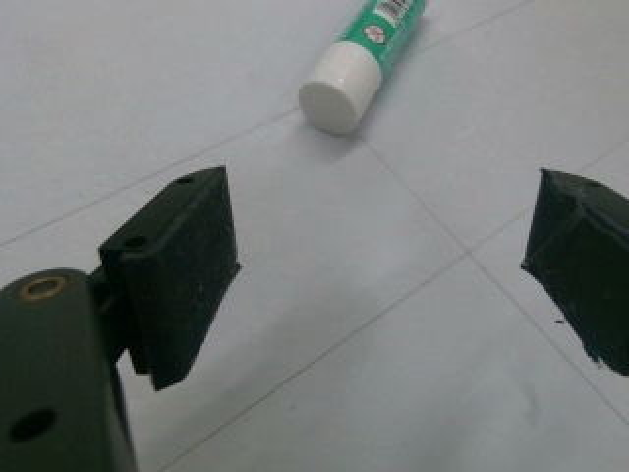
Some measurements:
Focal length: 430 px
### Length of the straight line joining the point at (126, 54) and the glue stick at pixel (360, 61) (m)? Just the number.
0.111

### In this photo, does the point at (384, 248) lie less than 0.07 m from the point the shot was taken from? (yes/no)
no

### How far back from the lens is the point at (313, 59) (m)? Just the number.
0.198

### Distance, the point at (313, 59) to the point at (384, 248) (m)? Just the number.
0.102

### Work out how far the glue stick at pixel (360, 61) is from the camera's viewpoint. Use m. Just the number.
0.163

### Distance from the point at (203, 233) to the point at (77, 113) (m)? Just the number.
0.128

